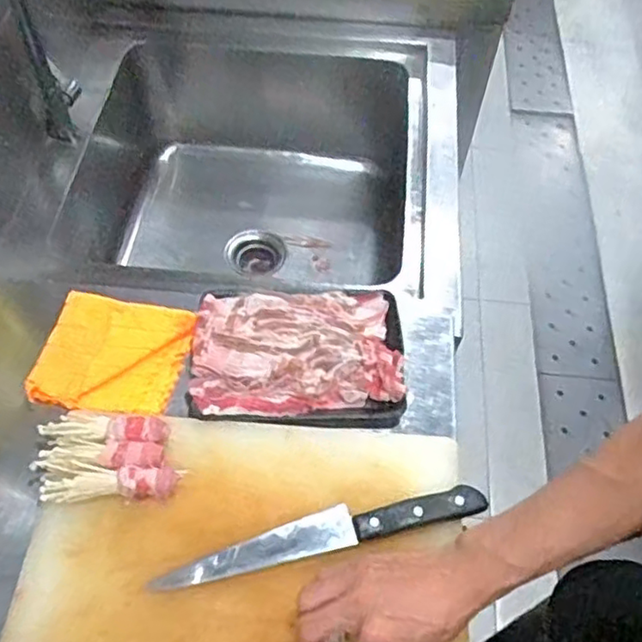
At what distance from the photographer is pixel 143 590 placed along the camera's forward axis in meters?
0.555

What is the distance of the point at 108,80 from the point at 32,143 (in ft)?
0.870

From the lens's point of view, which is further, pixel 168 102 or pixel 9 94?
pixel 168 102

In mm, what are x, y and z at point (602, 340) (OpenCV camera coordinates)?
(697, 49, 1624)

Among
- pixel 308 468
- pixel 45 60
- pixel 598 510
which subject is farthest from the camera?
pixel 45 60

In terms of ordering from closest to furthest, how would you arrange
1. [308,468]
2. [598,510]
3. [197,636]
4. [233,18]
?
1. [598,510]
2. [197,636]
3. [308,468]
4. [233,18]

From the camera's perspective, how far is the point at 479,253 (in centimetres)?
168.1

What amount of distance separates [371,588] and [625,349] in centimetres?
137.5

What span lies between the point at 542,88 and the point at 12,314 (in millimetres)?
1820

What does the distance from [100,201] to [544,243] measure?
45.72 inches

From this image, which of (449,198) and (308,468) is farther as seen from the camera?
(449,198)

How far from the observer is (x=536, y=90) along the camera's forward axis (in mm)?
2054

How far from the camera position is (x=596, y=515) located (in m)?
0.452

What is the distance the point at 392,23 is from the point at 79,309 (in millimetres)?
733

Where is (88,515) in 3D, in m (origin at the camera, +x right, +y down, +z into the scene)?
(-0.216, 0.180, 0.588)

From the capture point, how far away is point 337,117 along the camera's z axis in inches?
48.22

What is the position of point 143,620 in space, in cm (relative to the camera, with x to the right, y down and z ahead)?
(-15.2, 25.7, 54.4)

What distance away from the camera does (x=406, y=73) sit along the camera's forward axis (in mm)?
1104

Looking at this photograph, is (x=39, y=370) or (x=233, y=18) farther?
(x=233, y=18)

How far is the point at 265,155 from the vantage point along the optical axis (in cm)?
129.7

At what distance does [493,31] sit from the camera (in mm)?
1106

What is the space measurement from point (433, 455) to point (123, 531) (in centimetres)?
30.0

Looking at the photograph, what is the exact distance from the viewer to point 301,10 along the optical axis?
111.6cm
